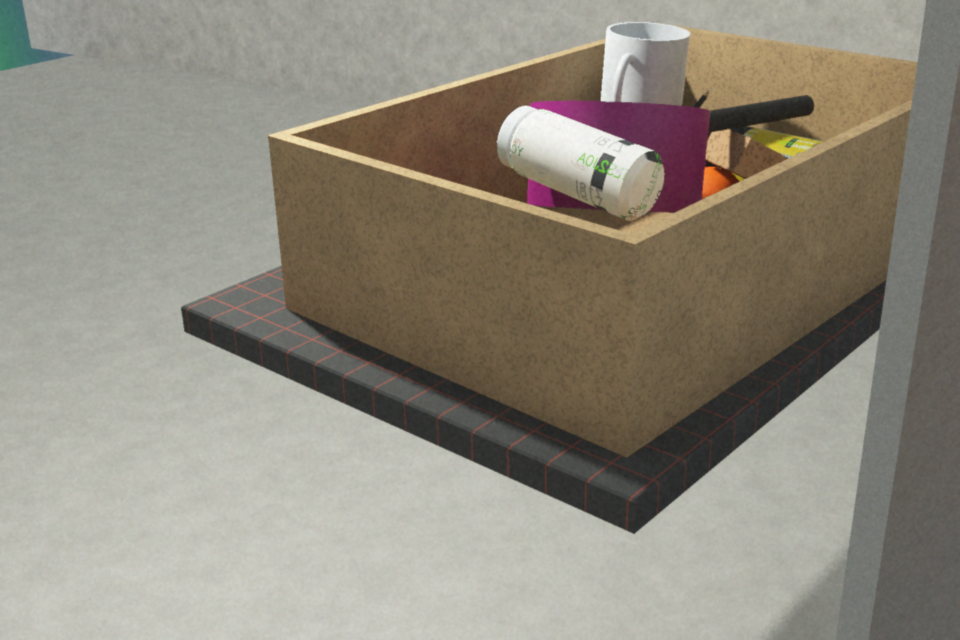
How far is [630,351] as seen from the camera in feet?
2.707

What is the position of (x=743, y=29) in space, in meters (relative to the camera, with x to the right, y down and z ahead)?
(0.865, -0.954, 3.833)

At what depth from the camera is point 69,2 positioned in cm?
557.5

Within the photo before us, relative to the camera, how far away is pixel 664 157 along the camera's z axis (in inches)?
40.80

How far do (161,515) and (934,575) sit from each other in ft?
5.508

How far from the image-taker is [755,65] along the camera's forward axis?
1.343 metres

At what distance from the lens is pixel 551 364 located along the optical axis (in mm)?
885

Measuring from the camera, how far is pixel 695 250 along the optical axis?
0.852 m

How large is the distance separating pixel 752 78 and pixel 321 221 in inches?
23.31

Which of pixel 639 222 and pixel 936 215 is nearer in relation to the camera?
pixel 936 215

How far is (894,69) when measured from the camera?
123.2 centimetres

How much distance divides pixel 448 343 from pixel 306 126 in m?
0.255

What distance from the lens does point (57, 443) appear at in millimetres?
2435

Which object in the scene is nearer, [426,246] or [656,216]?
[426,246]

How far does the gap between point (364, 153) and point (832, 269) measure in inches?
17.50

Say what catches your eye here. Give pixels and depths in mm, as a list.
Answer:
- mug (645,63): 1233 mm

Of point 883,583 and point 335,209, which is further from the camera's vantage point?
point 335,209

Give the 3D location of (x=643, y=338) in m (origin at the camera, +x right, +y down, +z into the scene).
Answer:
(0.117, 0.013, 0.833)
